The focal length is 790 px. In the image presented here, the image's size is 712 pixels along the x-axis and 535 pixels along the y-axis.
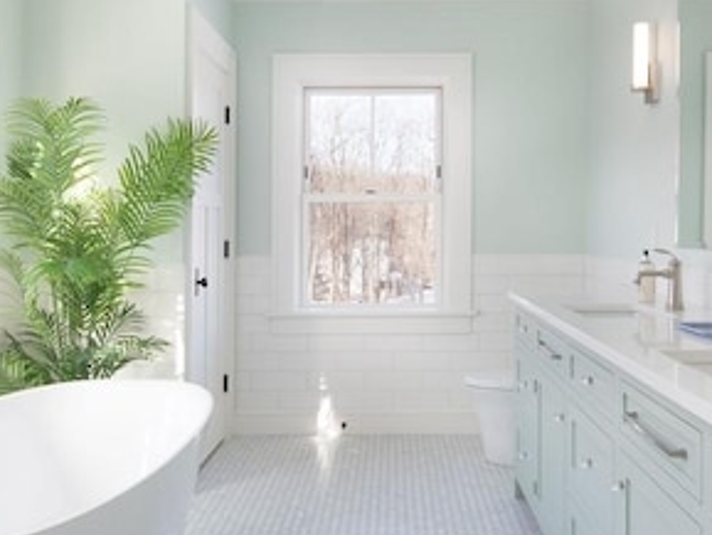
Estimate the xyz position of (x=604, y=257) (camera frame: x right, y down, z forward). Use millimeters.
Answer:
(1308, -58, 4242)

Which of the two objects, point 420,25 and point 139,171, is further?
point 420,25

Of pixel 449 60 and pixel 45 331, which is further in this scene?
pixel 449 60

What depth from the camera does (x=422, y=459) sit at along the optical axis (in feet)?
13.9

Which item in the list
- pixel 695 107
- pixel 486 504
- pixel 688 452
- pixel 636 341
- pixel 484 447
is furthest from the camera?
pixel 484 447

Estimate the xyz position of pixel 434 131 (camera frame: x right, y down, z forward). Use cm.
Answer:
(47, -81, 472)

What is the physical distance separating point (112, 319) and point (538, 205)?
2.59 meters

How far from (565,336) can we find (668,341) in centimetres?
43

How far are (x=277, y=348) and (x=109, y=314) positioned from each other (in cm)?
159

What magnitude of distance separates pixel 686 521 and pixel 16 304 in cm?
285

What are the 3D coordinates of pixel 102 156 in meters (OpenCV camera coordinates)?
(-1.16, -0.51, 3.54)

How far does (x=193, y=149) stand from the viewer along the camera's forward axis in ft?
10.6

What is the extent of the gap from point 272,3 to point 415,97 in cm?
101

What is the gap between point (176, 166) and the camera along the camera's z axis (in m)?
3.15

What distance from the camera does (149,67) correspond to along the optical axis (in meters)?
3.56

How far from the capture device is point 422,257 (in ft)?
15.6

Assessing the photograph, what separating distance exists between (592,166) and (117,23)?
2682 millimetres

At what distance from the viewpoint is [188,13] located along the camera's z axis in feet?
11.8

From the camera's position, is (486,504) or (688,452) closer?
(688,452)

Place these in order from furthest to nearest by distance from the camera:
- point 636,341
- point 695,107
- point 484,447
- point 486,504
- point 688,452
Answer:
point 484,447
point 486,504
point 695,107
point 636,341
point 688,452

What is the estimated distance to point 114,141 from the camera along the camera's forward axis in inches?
140

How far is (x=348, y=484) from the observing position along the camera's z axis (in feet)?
12.6

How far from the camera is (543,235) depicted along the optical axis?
4.70 meters
